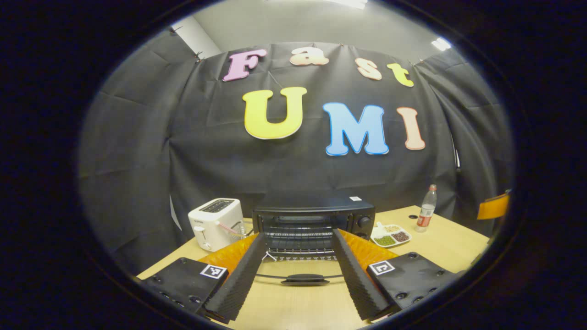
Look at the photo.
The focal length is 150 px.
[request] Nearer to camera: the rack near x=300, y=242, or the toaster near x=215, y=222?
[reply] The toaster.
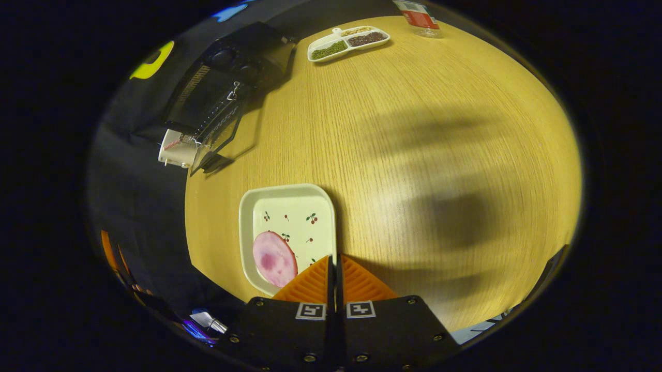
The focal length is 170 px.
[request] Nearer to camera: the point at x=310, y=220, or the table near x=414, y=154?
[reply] The table near x=414, y=154.
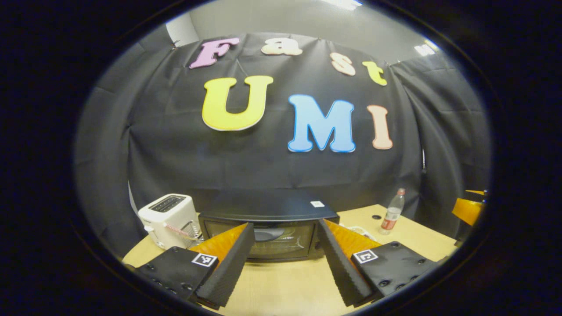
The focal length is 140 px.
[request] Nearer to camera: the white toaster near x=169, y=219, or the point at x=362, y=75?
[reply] The white toaster near x=169, y=219.
